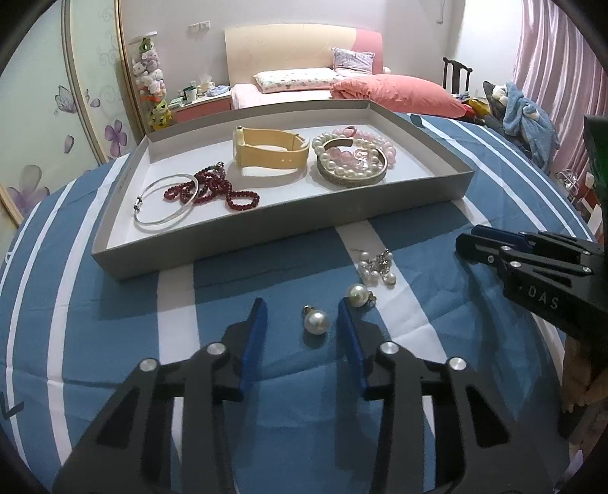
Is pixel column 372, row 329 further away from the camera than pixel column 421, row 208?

no

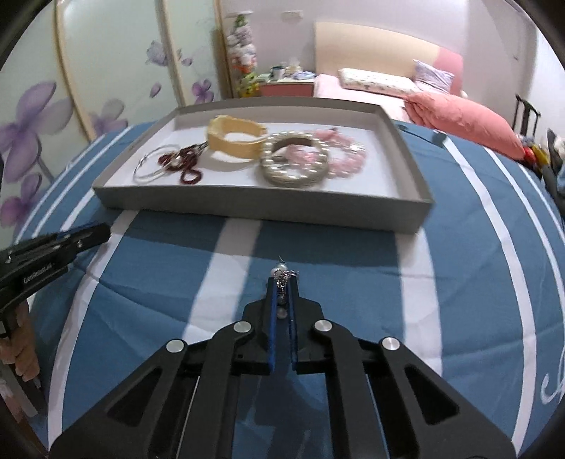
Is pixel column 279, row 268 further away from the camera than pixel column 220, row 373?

yes

